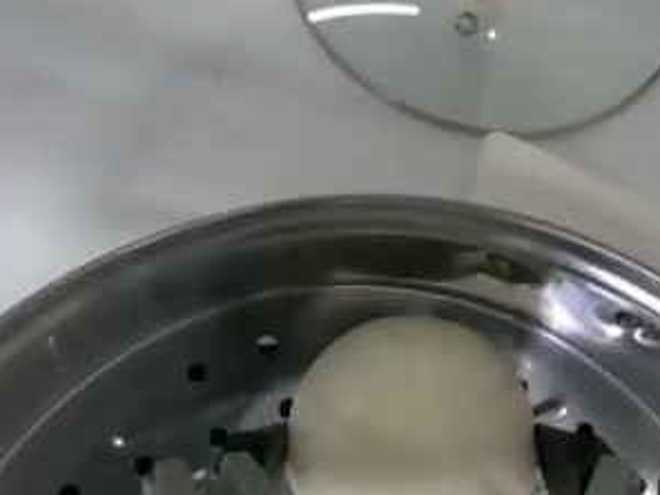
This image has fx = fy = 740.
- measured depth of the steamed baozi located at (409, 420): 22.9 centimetres
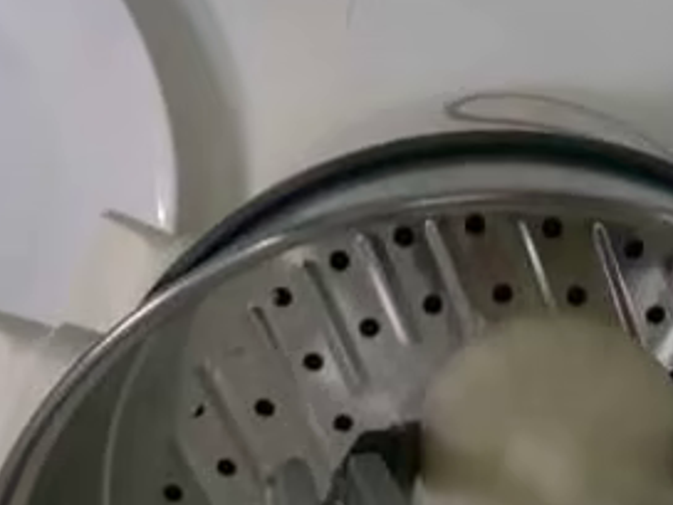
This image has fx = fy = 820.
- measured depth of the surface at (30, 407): 24.2 centimetres
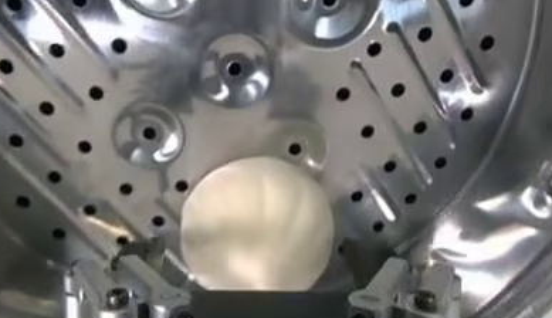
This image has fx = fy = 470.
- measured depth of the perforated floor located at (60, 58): 19.6 centimetres
